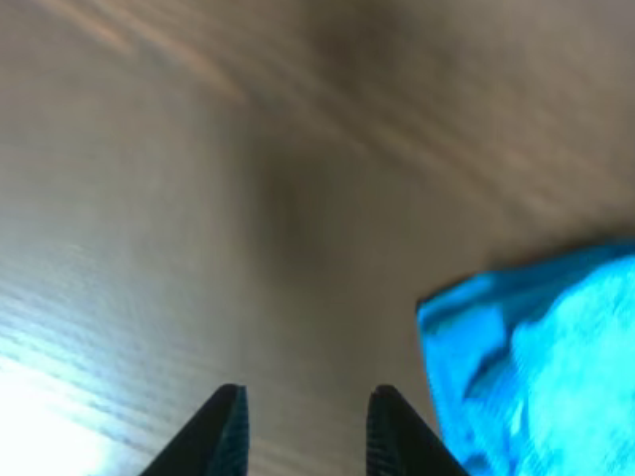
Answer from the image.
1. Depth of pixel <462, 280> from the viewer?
11.7 inches
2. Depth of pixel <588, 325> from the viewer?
10.7 inches
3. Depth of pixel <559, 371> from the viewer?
10.5 inches
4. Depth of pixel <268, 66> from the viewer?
10.6 inches
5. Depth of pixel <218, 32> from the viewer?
10.3 inches
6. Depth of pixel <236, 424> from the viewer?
3.4 inches
